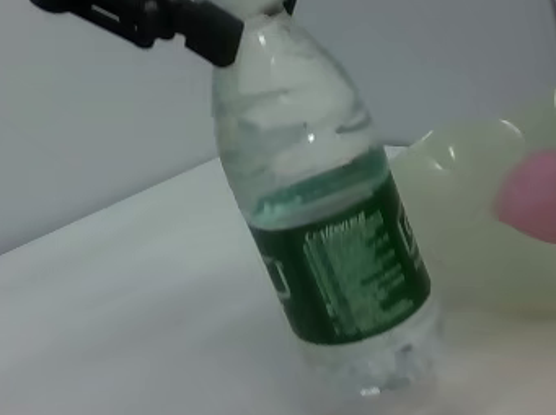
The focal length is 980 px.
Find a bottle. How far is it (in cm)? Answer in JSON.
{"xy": [300, 150], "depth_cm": 37.1}
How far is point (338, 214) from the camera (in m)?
0.374
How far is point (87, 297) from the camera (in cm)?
69.0
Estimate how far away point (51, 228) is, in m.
0.893
